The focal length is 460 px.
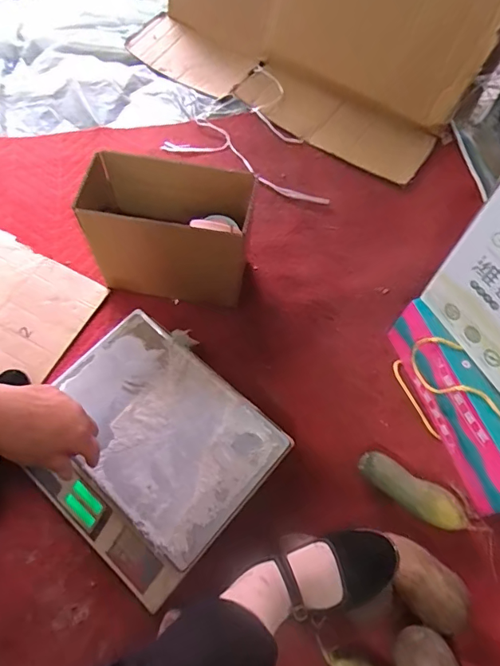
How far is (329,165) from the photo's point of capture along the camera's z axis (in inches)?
42.64

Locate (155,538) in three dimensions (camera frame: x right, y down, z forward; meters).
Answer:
(-0.128, 0.277, 0.626)

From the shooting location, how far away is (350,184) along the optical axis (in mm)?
1073

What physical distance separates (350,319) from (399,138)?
1.618 feet

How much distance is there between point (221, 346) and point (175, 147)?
51.7 cm

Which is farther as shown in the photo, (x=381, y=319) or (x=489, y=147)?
(x=489, y=147)

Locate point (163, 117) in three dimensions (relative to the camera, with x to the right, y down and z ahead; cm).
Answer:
(-22.5, -56.4, 118.0)

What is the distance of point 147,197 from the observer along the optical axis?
0.80 metres

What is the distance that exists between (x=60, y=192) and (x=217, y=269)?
469mm

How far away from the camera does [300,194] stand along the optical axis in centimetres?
104.9

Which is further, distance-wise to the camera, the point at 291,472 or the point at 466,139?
the point at 466,139

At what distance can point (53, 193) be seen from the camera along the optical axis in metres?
1.00

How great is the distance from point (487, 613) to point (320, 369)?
43.2cm

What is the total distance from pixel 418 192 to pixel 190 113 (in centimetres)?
59.9

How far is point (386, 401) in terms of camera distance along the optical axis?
832mm

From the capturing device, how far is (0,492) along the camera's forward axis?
28.52 inches

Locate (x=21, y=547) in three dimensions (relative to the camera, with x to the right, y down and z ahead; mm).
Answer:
(-347, 326, 701)

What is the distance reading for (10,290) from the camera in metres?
0.90

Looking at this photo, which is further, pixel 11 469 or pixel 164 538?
pixel 11 469

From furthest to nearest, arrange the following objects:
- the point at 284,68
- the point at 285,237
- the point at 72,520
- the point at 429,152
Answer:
the point at 284,68 > the point at 429,152 > the point at 285,237 > the point at 72,520

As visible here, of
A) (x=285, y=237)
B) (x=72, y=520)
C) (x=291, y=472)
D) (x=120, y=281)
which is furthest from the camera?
(x=285, y=237)

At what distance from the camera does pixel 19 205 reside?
0.99m

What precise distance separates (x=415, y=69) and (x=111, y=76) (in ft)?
2.57
